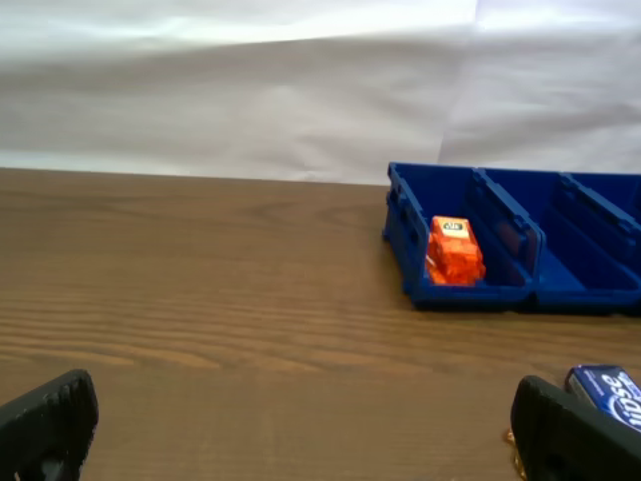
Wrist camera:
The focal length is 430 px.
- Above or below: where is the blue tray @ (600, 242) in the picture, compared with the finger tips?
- The blue tray @ (600, 242) appears above the finger tips in the picture.
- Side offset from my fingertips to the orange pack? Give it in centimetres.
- Should be 13 cm right.
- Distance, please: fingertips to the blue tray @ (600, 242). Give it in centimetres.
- Roughly 44 cm.
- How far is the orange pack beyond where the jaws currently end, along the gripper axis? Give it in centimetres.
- That'd be 29 cm.
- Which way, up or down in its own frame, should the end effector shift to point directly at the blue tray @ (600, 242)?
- Move the gripper down.
